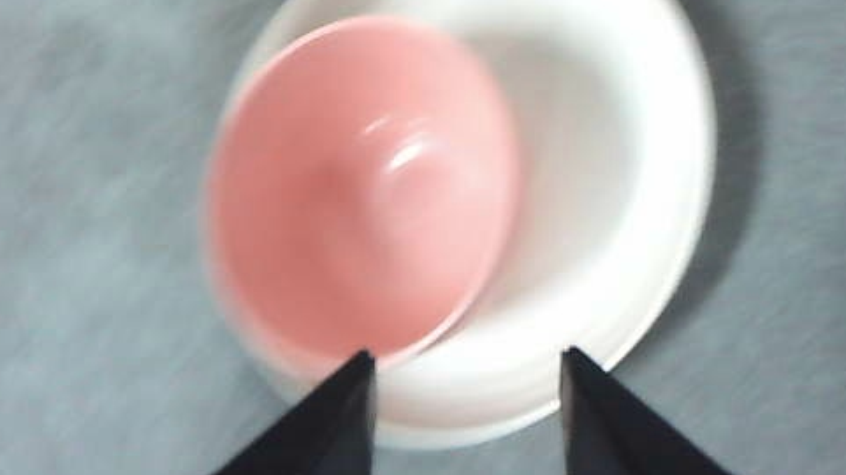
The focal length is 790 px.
| range to the bowl at (366, 166) from gripper tips | 19.8 centimetres |
| Image up/down needed from the gripper's centerline for the white plate at (584, 37) | Up |
| left or right from the gripper to the white plate at (584, 37) | Right |
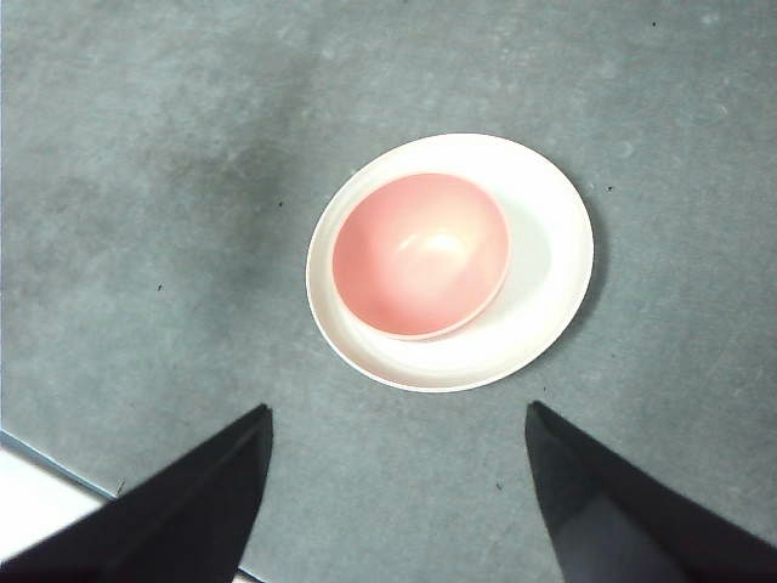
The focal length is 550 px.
| range to the bowl at (421, 249) from gripper tips | 29.9 centimetres |
| left or right from the gripper to the white plate at (538, 300) | Right |
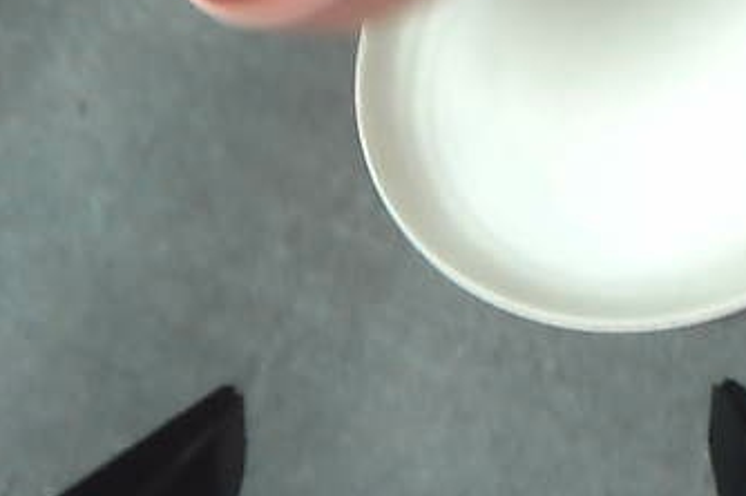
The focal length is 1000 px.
| range to the white plate at (673, 90) from gripper tips | 24.8 centimetres |
